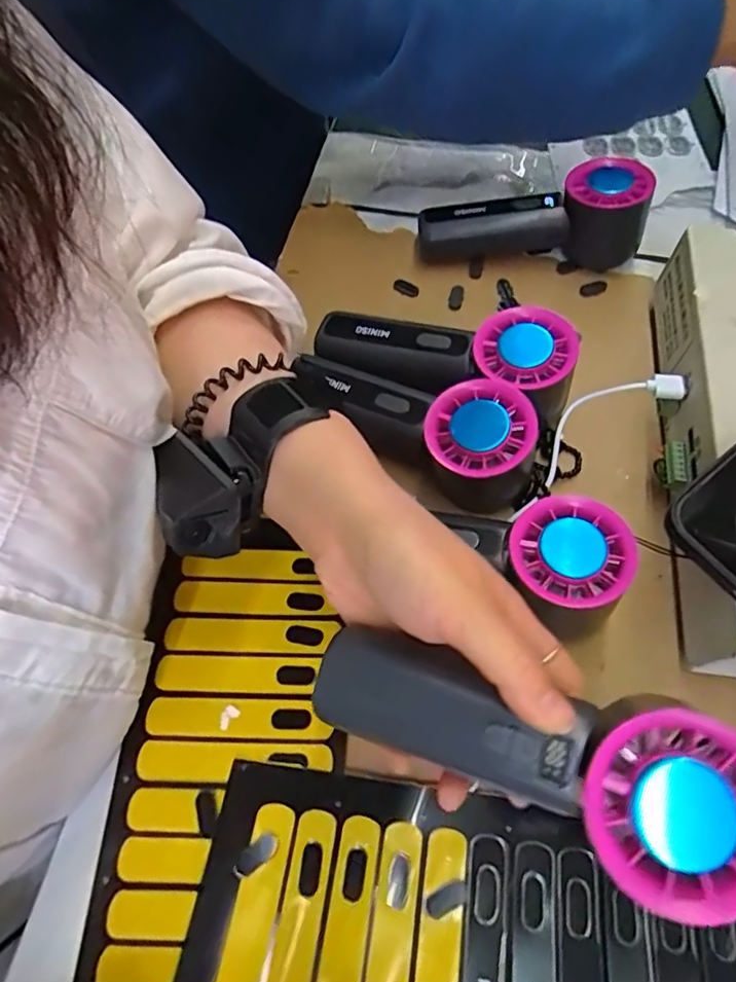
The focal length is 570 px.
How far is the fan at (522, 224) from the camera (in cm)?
40.3
